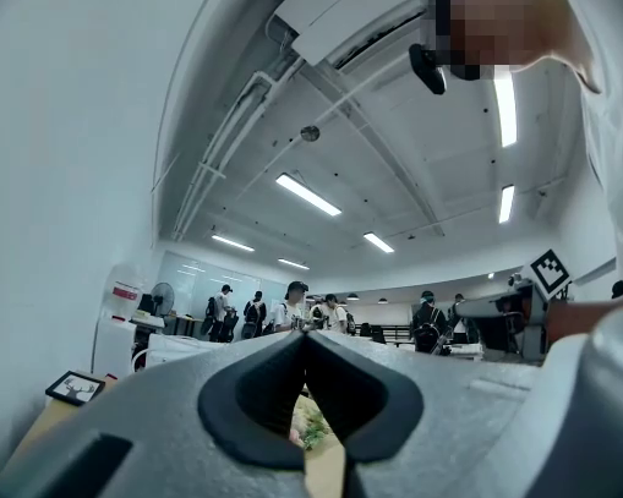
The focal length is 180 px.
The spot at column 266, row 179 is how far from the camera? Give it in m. About 3.63 m.
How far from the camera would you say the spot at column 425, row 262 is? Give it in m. About 4.92 m.
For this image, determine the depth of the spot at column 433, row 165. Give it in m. About 2.65 m.
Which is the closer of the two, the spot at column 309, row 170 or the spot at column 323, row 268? The spot at column 309, row 170.
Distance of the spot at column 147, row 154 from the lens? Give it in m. About 0.95 m.
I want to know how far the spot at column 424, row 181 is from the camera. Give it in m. About 3.02 m.
